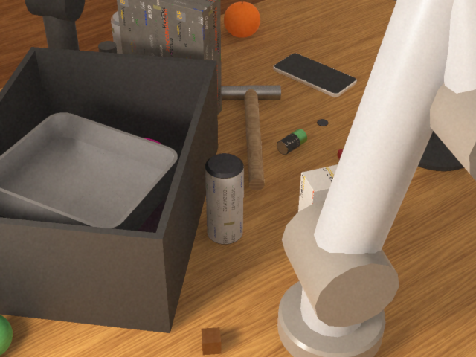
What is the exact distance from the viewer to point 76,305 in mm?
958

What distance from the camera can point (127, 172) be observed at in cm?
107.0

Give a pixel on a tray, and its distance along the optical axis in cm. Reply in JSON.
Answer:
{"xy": [84, 175], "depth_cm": 105.7}

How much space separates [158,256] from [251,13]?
77.9 cm

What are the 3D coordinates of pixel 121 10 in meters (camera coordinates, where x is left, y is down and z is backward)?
(0.195, -0.282, -1.250)

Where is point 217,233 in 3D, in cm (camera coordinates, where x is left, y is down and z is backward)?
(2.9, 8.0, -107.8)

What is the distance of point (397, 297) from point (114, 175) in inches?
16.90

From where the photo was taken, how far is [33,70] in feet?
3.889

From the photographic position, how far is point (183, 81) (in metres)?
1.186

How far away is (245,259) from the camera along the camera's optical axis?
107.1 cm

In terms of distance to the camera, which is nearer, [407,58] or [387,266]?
[407,58]

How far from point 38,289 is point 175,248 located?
0.182 m

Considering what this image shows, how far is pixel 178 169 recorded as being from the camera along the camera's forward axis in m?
0.958

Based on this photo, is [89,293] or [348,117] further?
[348,117]

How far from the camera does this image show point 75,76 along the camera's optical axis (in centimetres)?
120.8

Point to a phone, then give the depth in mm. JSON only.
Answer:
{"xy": [314, 74], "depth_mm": 1437}

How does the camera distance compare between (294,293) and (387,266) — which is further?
(294,293)

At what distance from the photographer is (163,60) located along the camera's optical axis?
116.6 centimetres

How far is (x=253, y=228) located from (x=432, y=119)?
444 mm
